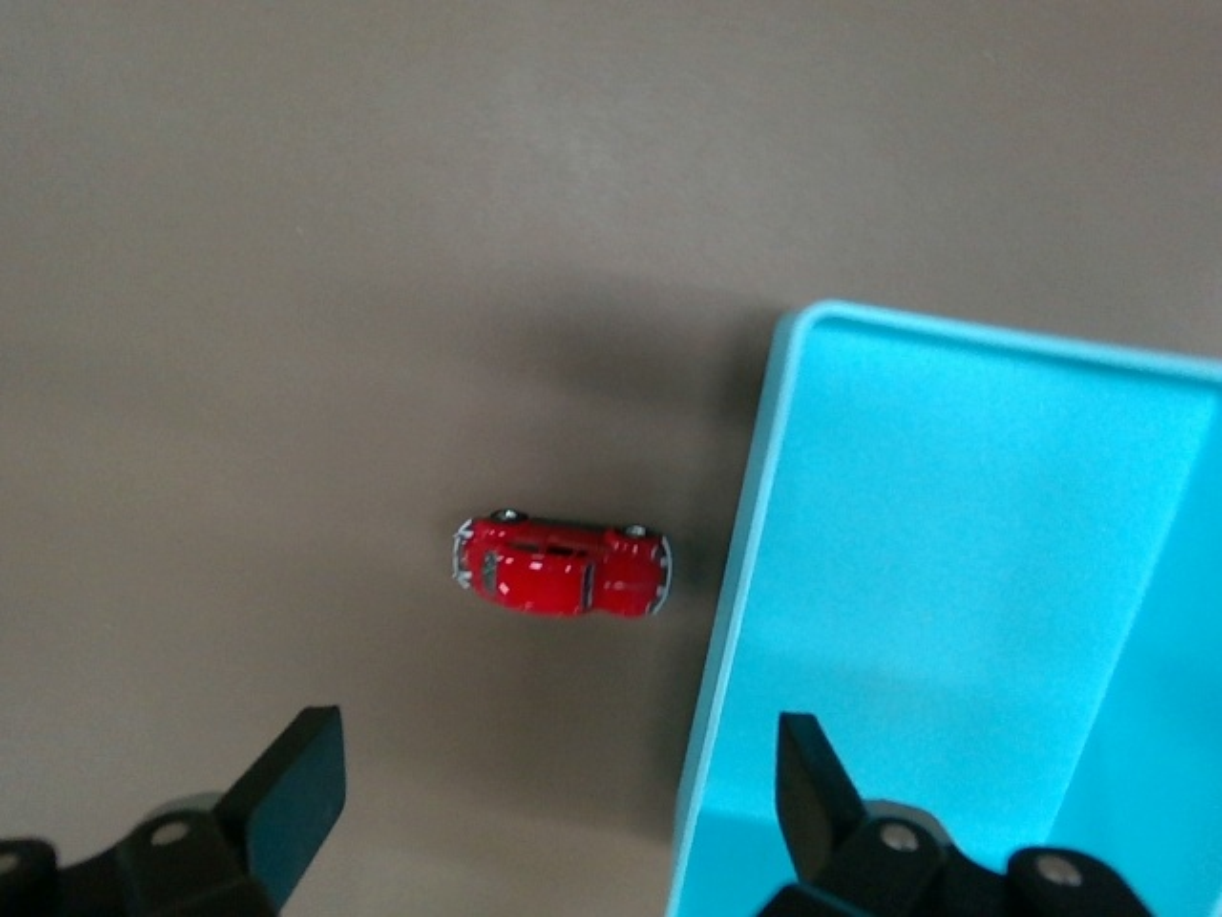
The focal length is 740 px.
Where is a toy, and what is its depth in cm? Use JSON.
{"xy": [562, 566], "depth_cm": 36.5}
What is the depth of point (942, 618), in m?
0.399
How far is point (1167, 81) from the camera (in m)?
0.323
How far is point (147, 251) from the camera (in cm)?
36.9
